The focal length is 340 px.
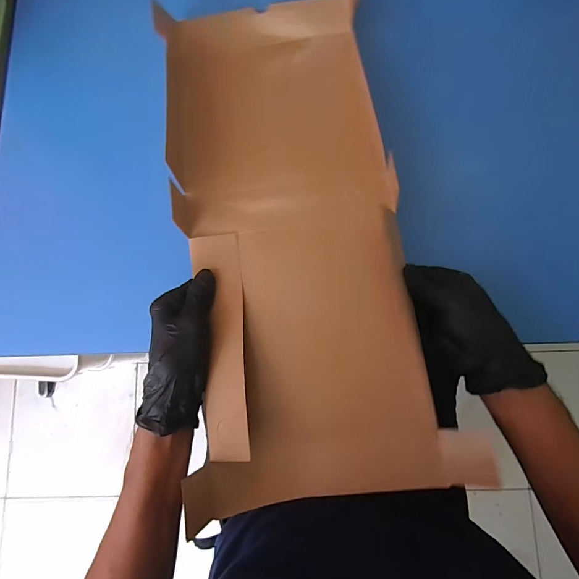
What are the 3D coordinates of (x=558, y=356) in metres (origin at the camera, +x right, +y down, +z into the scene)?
(0.989, 0.246, 1.234)

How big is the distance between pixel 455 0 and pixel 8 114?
2.069 feet

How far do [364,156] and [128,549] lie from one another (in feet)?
1.486

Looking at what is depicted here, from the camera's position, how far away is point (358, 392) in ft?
1.110

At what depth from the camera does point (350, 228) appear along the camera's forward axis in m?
0.363

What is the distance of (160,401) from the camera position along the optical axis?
303 mm

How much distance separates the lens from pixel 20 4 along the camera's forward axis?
493mm

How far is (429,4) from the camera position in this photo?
493mm

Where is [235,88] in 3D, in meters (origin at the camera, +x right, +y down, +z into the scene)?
(-0.065, -0.245, 0.425)

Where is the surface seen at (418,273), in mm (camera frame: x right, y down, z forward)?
(124, -15, 328)

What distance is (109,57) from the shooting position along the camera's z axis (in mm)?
594

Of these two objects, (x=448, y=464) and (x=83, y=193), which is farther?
(x=83, y=193)

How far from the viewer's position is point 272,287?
36.0cm

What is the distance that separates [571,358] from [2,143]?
1.630 m

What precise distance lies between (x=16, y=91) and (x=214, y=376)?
0.483 m

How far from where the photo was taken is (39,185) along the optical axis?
1.703 feet

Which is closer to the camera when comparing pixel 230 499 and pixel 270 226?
pixel 230 499

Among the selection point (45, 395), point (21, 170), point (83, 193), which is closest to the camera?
point (21, 170)

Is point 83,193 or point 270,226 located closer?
point 270,226

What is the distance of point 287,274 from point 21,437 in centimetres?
125.4

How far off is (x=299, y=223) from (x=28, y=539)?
4.586ft

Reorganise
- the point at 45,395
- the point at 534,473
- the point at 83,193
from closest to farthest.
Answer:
1. the point at 534,473
2. the point at 83,193
3. the point at 45,395

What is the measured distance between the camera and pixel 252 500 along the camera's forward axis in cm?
32.0
